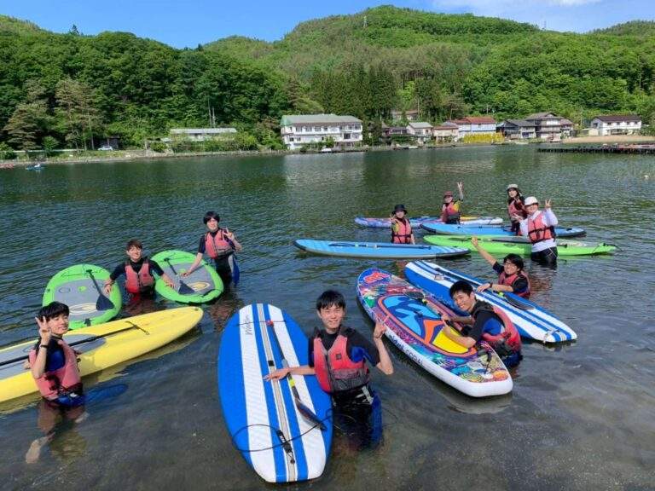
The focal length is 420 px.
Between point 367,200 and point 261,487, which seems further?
point 367,200

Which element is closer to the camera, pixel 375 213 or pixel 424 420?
pixel 424 420

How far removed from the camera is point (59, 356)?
6.09 m

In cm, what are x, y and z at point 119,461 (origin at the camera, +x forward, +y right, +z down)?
(556, -272, 283)

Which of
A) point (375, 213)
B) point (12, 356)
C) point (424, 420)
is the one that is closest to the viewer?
point (424, 420)

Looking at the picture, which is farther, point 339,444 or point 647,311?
point 647,311

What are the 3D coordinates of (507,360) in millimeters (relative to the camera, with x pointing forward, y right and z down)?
(7359, 3110, 1987)

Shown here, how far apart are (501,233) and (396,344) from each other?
9692 mm

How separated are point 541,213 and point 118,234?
1789 centimetres

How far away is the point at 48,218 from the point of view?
24203 millimetres

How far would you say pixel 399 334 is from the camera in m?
8.15

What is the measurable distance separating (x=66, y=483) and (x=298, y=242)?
1149 centimetres

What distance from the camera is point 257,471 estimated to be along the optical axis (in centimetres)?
485

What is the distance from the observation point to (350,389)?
575cm

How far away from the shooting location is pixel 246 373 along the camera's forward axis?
6711 millimetres

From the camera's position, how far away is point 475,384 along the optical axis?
6457mm

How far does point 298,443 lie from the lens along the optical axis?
5145 mm

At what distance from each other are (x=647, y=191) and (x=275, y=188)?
87.9 ft

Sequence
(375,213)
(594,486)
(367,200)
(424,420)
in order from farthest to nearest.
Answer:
(367,200)
(375,213)
(424,420)
(594,486)

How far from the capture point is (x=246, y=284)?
12812 millimetres

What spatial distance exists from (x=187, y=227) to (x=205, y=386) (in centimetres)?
1567

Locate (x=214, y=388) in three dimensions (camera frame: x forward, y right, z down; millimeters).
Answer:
(7250, -1929, 2438)

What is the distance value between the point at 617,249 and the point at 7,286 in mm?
19970
